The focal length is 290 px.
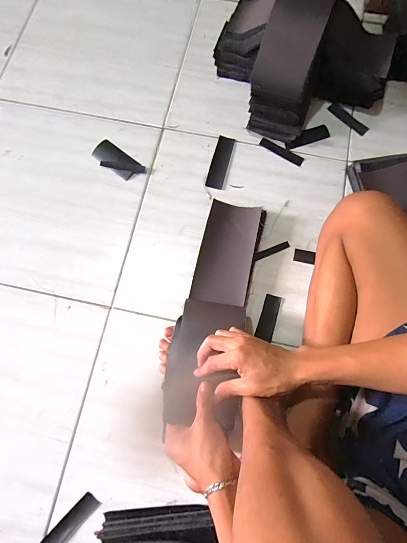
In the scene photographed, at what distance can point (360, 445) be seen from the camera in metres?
0.393

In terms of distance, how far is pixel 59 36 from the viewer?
27.42 inches

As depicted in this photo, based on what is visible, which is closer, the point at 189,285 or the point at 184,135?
the point at 189,285

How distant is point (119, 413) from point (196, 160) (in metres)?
0.510

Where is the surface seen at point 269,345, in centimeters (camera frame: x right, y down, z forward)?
(8.8, 9.9, 39.2)

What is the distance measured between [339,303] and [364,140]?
39.4 cm

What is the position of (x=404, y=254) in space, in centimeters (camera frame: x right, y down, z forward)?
(29.5, -2.4, 42.7)

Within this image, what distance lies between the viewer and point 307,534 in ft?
0.515

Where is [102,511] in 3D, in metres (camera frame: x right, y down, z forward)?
(-0.159, 0.376, 0.456)

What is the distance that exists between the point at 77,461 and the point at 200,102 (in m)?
0.740

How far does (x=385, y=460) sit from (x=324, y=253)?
0.966 feet

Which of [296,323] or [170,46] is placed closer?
[296,323]

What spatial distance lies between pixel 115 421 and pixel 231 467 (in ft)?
0.826

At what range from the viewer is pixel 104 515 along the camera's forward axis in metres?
0.451

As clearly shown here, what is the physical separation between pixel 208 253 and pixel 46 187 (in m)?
0.358

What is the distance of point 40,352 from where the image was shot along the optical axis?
527 millimetres

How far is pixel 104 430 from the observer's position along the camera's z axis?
492 mm

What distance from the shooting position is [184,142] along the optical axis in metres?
0.627

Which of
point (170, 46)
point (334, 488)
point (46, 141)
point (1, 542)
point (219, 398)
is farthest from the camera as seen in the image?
point (170, 46)

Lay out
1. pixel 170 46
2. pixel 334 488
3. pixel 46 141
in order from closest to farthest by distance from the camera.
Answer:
1. pixel 334 488
2. pixel 46 141
3. pixel 170 46

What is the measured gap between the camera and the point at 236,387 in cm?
38.5

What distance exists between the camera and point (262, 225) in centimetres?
57.1

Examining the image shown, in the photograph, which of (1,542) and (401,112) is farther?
(401,112)
